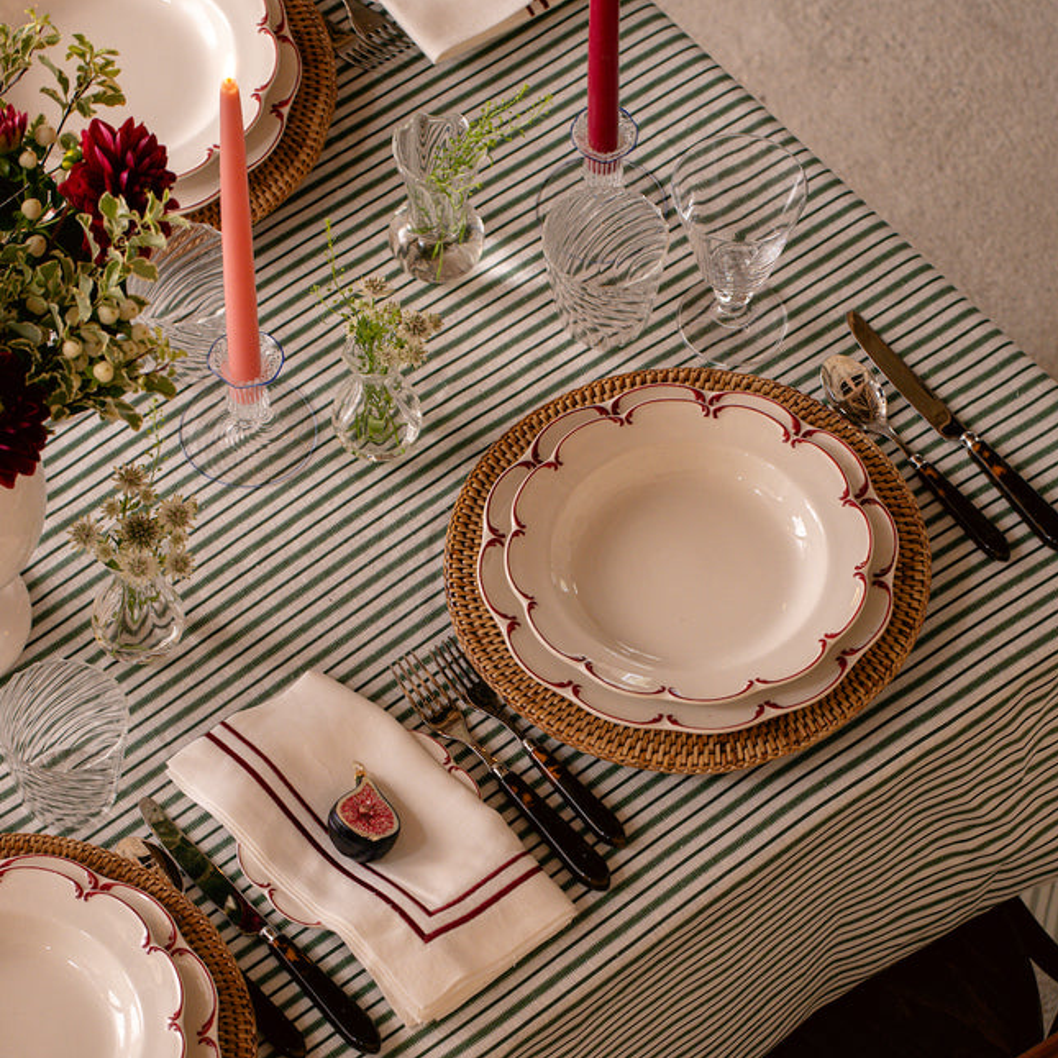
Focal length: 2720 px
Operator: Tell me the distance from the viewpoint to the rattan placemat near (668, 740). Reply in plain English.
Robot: It's about 1.78 m away.
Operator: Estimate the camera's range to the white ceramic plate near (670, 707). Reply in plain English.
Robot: It's 1.78 m away.
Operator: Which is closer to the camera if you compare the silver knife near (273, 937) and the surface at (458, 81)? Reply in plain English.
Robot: The silver knife near (273, 937) is the nearer one.
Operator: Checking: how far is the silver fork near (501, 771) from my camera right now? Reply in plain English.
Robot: 1.79 m, roughly.
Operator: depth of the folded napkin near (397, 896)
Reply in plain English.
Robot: Looks like 1.73 m.
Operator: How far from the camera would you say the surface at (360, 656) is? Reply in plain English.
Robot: It's roughly 1.84 m from the lens.
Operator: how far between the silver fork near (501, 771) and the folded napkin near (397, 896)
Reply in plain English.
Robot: That's roughly 0.12 m.
